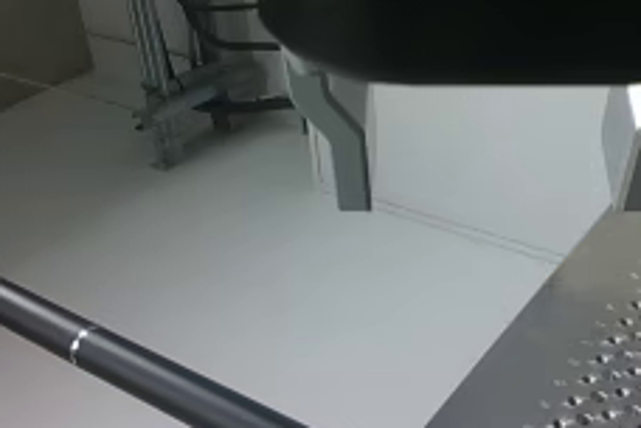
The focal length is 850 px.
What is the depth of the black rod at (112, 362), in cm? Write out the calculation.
Real size ≈ 2.8 cm
Edges: (104, 379), (124, 339)
Size in pixels = √((124 − 104)² + (379 − 339)²) = 45 px
Depth = focal length × real size / size in pixels = 850 × 2.8 / 45 = 52.9 cm
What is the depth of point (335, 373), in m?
1.487
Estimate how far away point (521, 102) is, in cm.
160.6
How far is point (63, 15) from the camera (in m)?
2.611
